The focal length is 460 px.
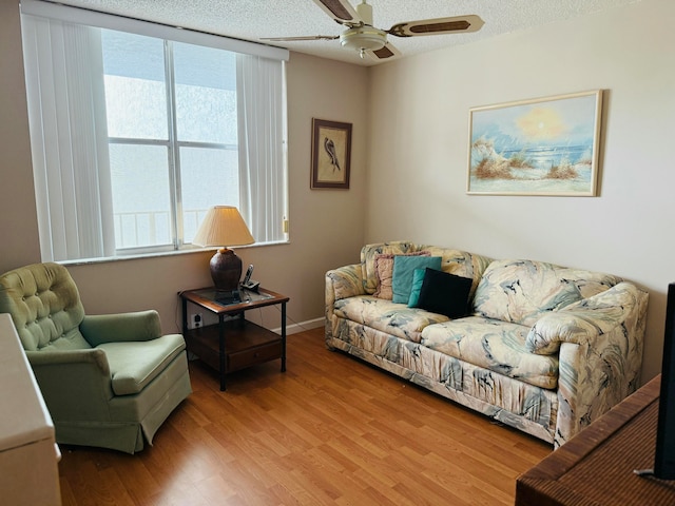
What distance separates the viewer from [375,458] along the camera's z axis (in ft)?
8.09

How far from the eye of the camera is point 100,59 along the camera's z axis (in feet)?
10.4

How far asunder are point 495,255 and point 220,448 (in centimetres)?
254

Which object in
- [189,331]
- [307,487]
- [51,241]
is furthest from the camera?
[189,331]

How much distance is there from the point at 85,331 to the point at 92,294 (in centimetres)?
40

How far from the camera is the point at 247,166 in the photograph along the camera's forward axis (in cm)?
395

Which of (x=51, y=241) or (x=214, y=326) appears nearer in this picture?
(x=51, y=241)

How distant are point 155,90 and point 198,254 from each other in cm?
129

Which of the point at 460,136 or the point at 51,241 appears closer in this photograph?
the point at 51,241

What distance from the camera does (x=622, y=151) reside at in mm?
3012

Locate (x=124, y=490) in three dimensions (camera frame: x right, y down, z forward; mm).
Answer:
(-1003, 1123, 2172)

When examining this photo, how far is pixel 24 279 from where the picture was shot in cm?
258

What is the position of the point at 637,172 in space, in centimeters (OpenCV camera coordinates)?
(193, -52, 296)

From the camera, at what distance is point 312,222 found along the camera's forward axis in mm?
4465

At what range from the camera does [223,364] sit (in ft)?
10.5

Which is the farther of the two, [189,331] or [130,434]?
[189,331]

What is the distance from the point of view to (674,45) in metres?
2.75

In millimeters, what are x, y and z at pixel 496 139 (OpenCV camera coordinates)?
(1264, -903, 3664)

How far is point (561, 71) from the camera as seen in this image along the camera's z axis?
10.7 feet

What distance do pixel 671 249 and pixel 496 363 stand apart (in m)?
1.31

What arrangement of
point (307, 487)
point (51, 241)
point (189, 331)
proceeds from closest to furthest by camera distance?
point (307, 487)
point (51, 241)
point (189, 331)

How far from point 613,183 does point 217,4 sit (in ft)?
9.32

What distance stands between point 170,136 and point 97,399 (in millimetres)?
2013
